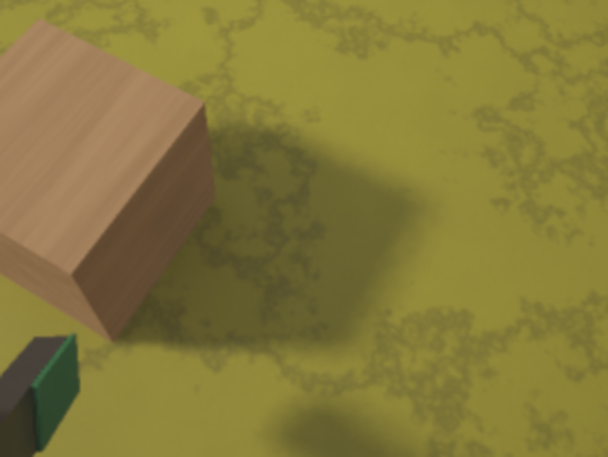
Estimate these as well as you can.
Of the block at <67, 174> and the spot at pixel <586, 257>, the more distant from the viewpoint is the spot at pixel <586, 257>.
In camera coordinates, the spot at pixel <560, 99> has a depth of 196 mm.
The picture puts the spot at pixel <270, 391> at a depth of 160 mm.
